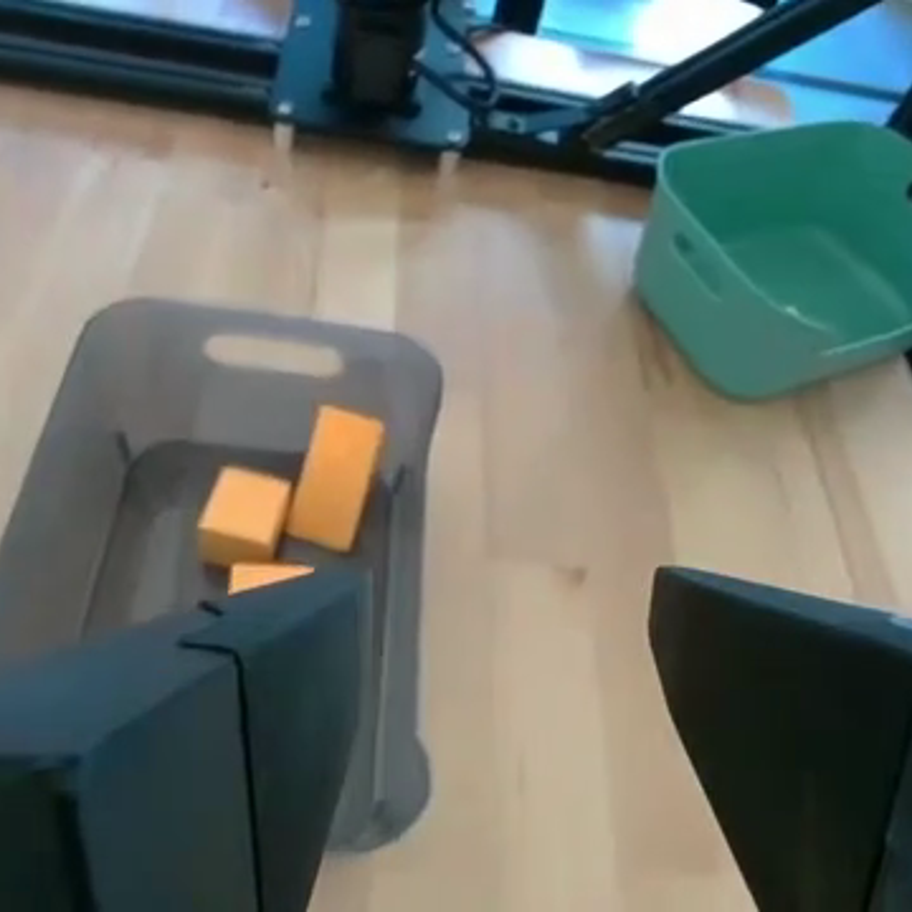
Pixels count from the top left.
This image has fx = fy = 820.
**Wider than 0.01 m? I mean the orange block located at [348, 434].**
yes

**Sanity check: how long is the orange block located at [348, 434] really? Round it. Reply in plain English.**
Judging from the image, the orange block located at [348, 434] is about 0.06 m long.

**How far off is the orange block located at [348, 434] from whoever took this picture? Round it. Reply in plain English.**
Seen from the camera, the orange block located at [348, 434] lies at a depth of 0.36 m.

